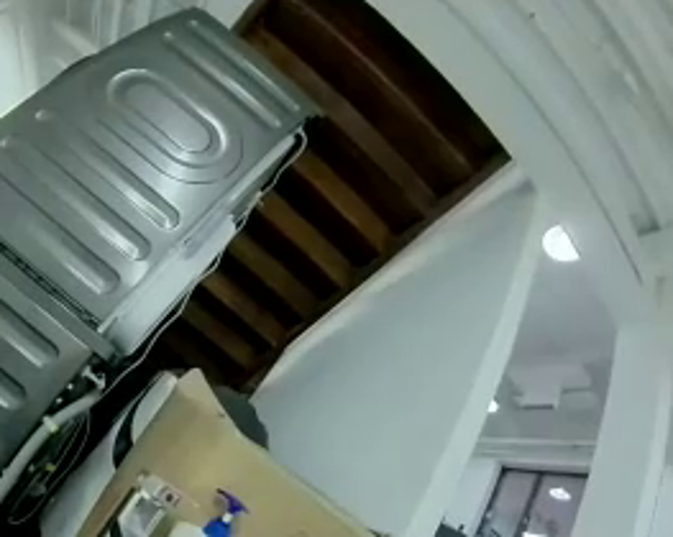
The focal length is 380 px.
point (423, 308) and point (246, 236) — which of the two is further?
point (246, 236)

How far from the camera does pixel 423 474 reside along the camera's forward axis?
2.944 ft

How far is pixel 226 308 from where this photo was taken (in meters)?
2.190

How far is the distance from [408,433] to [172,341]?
174.8 centimetres

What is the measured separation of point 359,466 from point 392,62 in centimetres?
166.5

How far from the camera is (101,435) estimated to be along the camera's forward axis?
1.216m

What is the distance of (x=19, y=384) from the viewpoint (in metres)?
0.508

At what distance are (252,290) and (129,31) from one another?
1681mm

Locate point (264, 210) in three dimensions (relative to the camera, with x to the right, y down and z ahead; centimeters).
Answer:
(-35.2, -29.5, 195.3)

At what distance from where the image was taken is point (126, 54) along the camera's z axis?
83.7 centimetres

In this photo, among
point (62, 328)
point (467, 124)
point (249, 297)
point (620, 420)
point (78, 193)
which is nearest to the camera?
point (62, 328)

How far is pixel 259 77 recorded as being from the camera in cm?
102.9

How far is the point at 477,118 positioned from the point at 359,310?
1152 millimetres

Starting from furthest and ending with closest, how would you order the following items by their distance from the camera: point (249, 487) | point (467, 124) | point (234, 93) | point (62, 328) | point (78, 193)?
point (467, 124) > point (234, 93) > point (78, 193) > point (62, 328) > point (249, 487)

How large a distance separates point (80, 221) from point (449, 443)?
1.003 m

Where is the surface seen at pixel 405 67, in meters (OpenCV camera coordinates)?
(0.319, -0.906, 1.745)

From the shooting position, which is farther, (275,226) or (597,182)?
(275,226)

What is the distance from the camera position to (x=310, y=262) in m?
2.057

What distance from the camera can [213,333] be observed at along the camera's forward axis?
2.263 m

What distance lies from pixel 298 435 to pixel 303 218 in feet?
3.644

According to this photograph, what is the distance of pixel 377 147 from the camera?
185.8 centimetres

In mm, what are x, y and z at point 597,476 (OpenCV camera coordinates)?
(1105, 773, 1307)

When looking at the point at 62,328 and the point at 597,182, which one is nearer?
the point at 62,328
